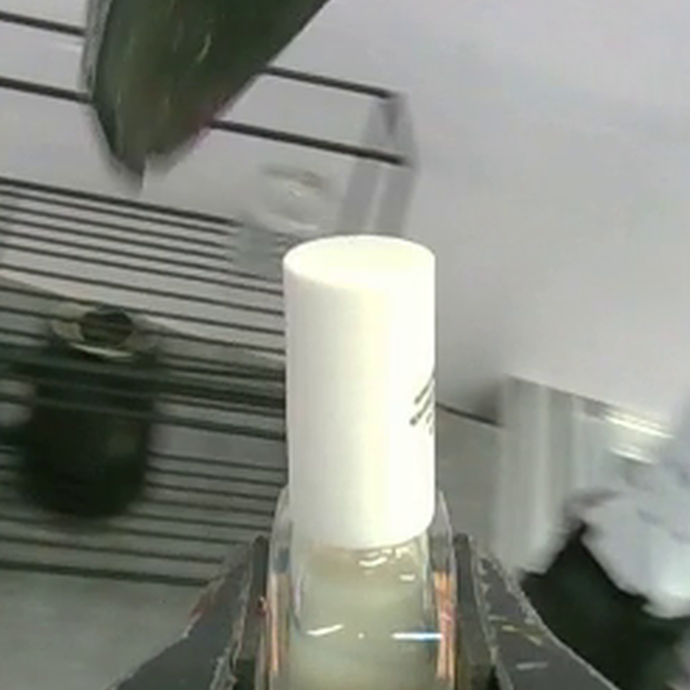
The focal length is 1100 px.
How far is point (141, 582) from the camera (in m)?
0.648
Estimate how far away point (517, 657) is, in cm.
11.3
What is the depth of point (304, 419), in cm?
11.4
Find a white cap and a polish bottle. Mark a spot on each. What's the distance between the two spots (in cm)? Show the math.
White cap: at (357, 290), depth ≈ 10.6 cm
Polish bottle: at (363, 551), depth ≈ 11.8 cm
Difference in the image plane ≈ 2.6 cm
Depth difference = 11.8 - 10.6 = 1.2 cm
Total distance = √(difference in the image plane² + depth difference²) = √(2.6² + 1.2²) = 2.9 cm
